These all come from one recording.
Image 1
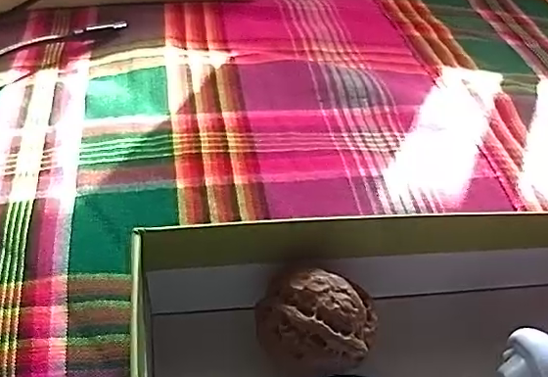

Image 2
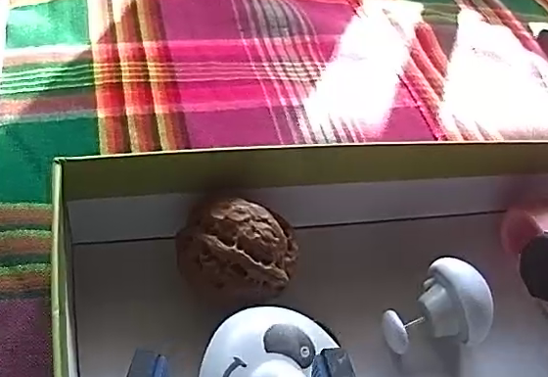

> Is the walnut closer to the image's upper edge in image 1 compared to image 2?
no
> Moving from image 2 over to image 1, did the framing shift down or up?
up
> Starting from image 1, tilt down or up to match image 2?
down
